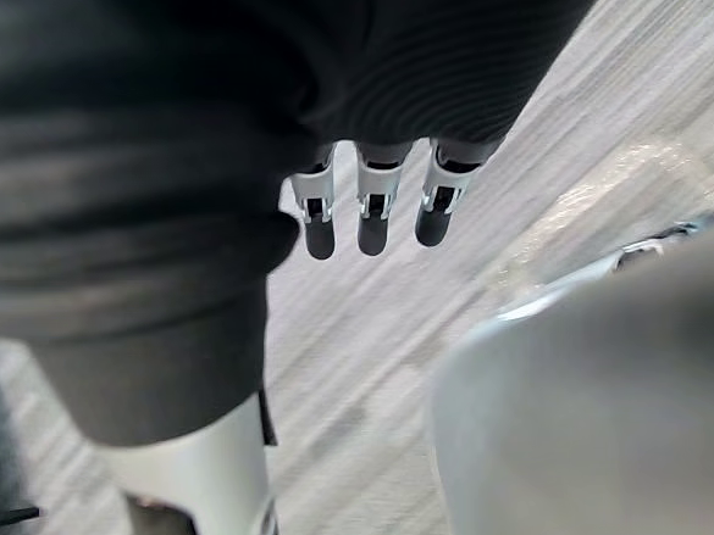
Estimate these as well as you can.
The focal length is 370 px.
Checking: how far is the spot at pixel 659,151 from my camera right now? 48.9 centimeters
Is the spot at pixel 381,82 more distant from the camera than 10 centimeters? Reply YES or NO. NO
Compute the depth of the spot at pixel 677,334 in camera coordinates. 19.0 centimeters
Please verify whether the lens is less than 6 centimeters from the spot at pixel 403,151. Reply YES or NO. NO
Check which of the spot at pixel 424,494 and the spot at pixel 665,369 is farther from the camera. the spot at pixel 424,494
